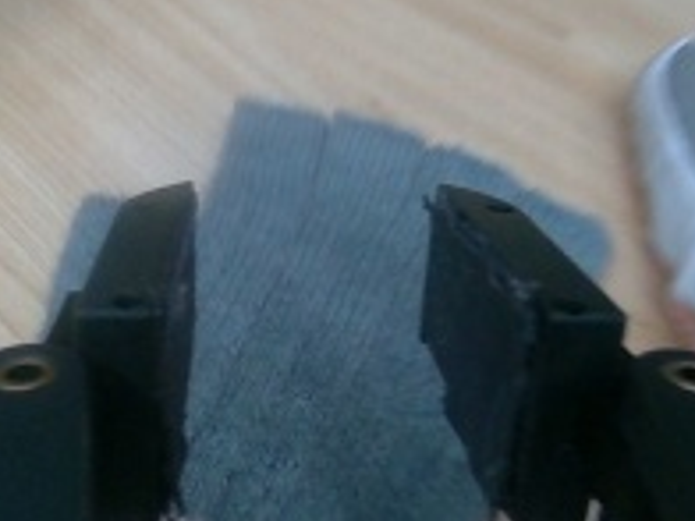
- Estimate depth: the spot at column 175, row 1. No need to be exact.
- approximately 220 millimetres
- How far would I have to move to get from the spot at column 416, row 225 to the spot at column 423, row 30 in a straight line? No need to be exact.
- approximately 74 millimetres
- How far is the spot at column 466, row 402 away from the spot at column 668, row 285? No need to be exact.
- approximately 106 millimetres
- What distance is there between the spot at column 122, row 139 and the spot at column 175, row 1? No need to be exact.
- approximately 54 millimetres
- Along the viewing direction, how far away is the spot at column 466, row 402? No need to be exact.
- approximately 95 millimetres
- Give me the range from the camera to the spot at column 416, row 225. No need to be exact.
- approximately 175 millimetres
